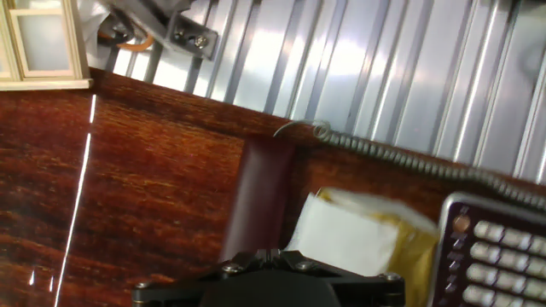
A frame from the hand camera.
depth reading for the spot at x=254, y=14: 37.1 cm
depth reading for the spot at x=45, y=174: 36.5 cm
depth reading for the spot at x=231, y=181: 36.2 cm
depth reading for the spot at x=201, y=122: 36.4 cm
